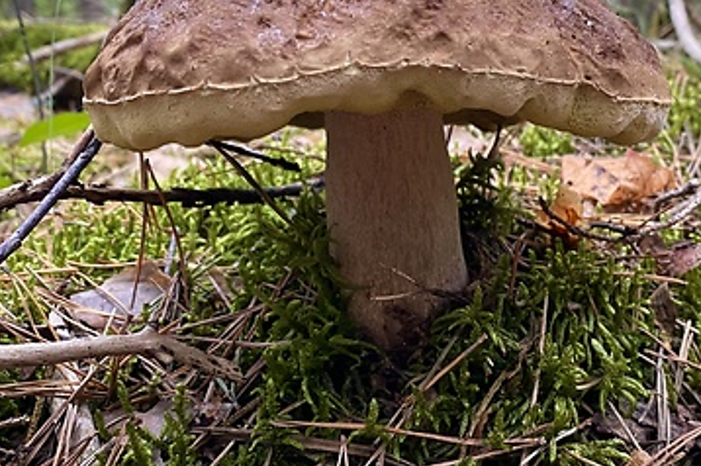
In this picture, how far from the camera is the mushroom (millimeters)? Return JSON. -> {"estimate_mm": 201}
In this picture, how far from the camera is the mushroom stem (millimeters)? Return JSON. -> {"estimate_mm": 257}
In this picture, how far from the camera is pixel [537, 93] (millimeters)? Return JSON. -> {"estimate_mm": 212}
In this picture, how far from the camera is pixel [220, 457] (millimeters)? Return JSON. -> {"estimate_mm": 239}
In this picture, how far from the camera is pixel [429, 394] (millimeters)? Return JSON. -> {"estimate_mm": 249}
